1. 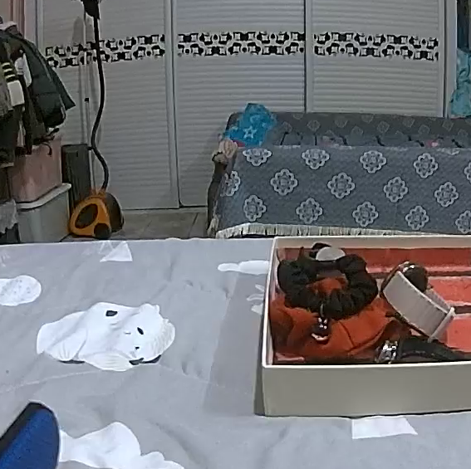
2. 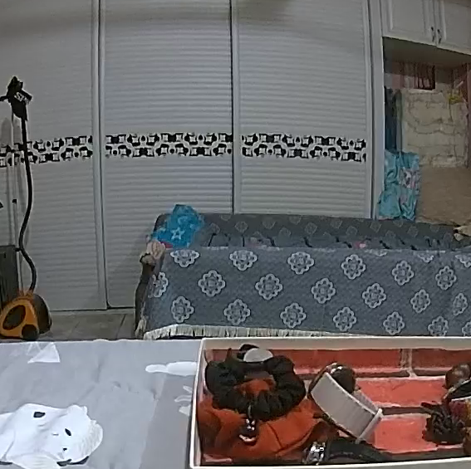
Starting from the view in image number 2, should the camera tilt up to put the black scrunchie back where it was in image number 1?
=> no
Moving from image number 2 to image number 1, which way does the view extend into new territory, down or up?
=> down
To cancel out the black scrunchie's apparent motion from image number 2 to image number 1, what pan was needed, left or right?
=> right
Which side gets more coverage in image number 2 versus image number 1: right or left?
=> right
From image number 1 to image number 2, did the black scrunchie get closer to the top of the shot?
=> no
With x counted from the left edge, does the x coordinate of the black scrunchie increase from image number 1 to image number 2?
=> no
